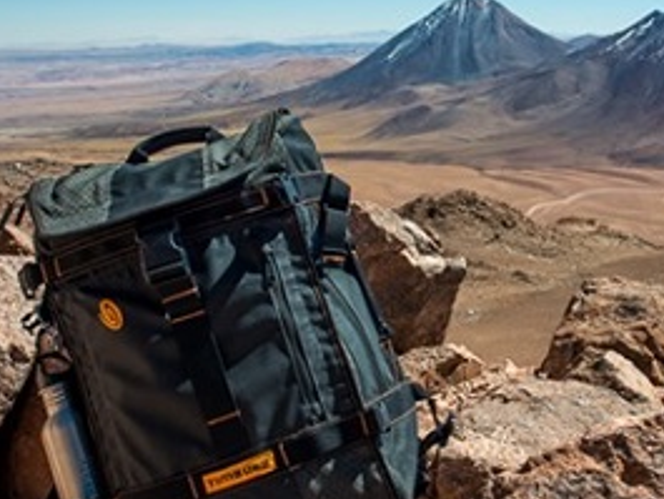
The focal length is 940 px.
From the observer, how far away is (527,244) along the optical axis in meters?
15.6

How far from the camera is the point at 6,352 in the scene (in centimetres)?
242

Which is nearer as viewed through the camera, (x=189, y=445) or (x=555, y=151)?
(x=189, y=445)

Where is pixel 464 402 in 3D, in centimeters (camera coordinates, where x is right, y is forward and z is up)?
(40, 283, -46)

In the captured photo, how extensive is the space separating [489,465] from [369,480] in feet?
1.99

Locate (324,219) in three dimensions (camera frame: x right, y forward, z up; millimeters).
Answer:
(-11, 1887, 60)

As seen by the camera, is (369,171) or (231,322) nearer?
(231,322)

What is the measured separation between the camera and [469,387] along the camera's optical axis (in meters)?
3.20

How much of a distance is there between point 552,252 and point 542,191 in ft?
75.9

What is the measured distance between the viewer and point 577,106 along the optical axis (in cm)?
6799

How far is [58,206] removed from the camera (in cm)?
188

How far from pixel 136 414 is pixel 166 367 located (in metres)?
0.12

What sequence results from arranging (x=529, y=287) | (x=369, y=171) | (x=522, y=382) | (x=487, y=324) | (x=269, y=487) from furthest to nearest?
(x=369, y=171), (x=529, y=287), (x=487, y=324), (x=522, y=382), (x=269, y=487)

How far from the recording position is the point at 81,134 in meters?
79.7

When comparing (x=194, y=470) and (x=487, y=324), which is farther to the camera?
(x=487, y=324)

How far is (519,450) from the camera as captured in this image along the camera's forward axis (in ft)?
7.90

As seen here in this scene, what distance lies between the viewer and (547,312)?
1063 cm

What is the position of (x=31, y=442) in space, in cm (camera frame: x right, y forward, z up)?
(-71, 238, -46)

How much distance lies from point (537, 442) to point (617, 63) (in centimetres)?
7879

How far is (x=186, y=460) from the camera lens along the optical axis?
1.77 meters

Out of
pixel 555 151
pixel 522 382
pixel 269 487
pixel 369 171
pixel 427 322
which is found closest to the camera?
pixel 269 487

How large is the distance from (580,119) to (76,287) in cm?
6594

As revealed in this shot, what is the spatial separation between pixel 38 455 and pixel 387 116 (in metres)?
77.5
